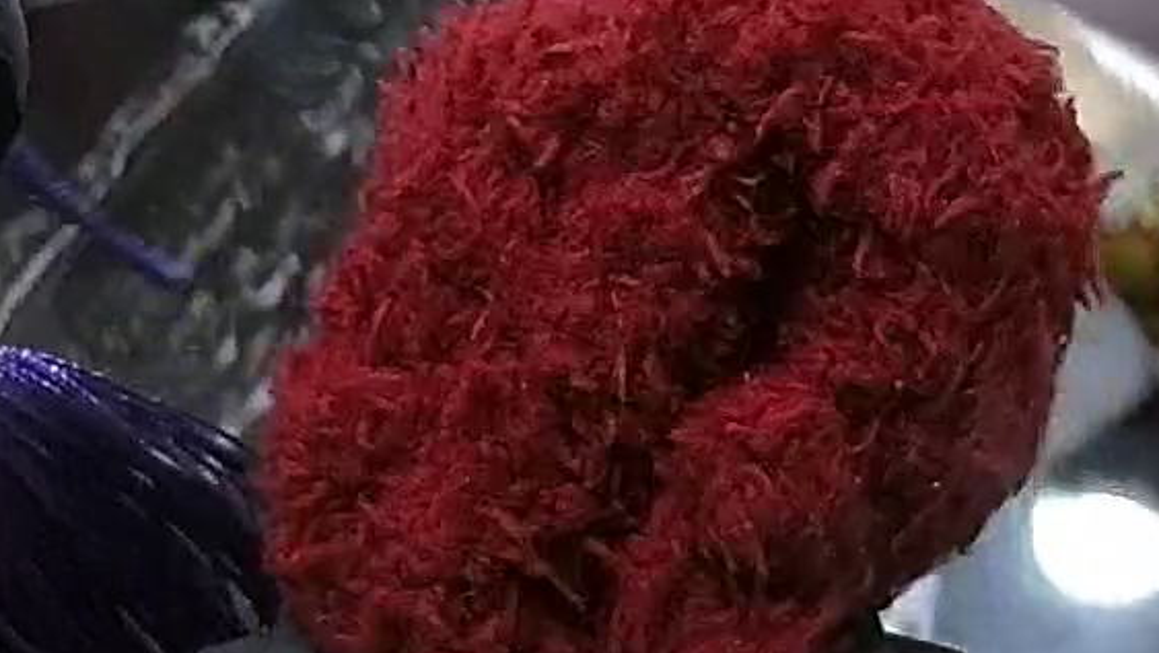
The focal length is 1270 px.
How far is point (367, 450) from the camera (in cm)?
9.0
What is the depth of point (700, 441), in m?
0.085
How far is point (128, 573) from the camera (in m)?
0.147
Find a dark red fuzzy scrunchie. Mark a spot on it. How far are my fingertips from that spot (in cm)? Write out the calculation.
Where the fingertips would meet: pixel (589, 550), depth: about 12.9 cm
Dark red fuzzy scrunchie: pixel (703, 295), depth: about 8.9 cm
Forward = object depth - fingertip depth = 8.9 - 12.9 = -4.0 cm
Right of the fingertips: about 0.8 cm
Down from the fingertips: about -3.0 cm
Straight-line distance = sqrt(forward^2 + right^2 + down^2) = sqrt((-4.0)^2 + 0.8^2 + (-3.0)^2) = 5.1 cm
